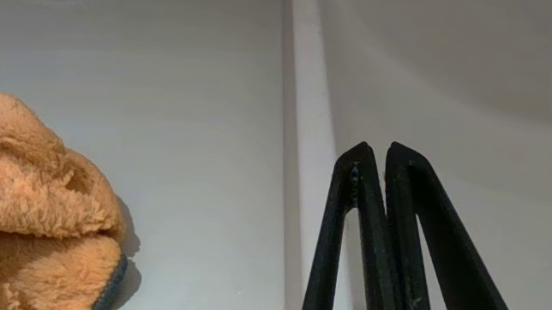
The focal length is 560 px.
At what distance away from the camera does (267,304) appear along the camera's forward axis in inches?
9.70

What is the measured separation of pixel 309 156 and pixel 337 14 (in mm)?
208

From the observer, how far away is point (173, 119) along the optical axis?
1.152 feet

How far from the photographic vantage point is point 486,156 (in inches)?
14.92

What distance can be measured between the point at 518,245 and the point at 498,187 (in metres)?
0.053

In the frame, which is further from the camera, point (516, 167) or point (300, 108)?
point (516, 167)

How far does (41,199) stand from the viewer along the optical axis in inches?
8.48

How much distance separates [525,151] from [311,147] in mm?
233

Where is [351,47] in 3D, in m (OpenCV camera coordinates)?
(0.055, -0.076, 0.399)

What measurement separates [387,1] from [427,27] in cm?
3.6

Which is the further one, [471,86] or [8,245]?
[471,86]

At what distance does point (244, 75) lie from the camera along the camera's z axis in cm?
38.7

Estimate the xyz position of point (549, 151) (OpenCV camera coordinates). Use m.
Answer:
(0.197, -0.003, 0.384)

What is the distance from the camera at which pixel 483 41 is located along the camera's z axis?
40.5 centimetres

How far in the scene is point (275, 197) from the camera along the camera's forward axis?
298 millimetres

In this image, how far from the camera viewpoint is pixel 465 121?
1.336 feet

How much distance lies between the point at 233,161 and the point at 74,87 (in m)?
0.132

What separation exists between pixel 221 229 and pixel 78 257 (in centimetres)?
7.5

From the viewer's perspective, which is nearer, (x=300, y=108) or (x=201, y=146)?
(x=300, y=108)

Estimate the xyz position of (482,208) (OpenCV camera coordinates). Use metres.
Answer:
(0.129, 0.033, 0.335)

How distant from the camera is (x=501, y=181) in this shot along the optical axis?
0.357 meters
